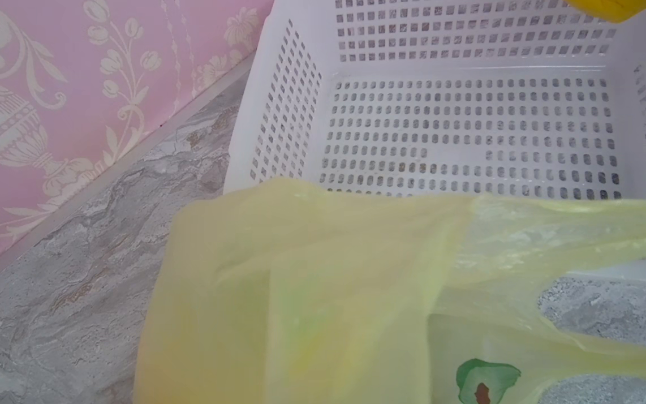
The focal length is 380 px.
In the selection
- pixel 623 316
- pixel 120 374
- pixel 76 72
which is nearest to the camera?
pixel 623 316

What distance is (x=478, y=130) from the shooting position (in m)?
0.386

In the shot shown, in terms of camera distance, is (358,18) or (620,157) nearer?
(620,157)

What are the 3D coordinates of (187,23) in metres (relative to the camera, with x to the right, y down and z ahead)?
(-0.156, -0.190, 0.428)

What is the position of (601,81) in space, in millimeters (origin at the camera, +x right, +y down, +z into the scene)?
(259, -105, 389)

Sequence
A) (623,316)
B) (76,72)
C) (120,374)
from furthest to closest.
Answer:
(76,72) > (120,374) > (623,316)

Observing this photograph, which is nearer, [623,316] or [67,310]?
[623,316]

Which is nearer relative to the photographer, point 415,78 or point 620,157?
point 620,157

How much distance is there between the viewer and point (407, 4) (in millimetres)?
381

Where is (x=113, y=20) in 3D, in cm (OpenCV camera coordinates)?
(-21.5, -17.3, 37.5)

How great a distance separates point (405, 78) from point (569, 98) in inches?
5.95

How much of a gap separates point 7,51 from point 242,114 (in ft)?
0.770

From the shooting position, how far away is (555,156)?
14.24 inches

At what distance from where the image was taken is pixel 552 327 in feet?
0.994

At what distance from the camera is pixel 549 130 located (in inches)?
14.70

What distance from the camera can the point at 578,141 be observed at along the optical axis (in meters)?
0.365

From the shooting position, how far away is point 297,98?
15.10 inches

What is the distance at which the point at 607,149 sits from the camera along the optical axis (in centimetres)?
35.7

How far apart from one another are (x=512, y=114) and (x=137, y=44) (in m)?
0.394

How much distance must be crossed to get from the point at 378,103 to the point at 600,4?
0.190 metres

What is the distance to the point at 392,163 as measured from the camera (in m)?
0.387

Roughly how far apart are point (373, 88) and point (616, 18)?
0.205 metres

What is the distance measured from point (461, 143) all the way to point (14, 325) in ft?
1.657
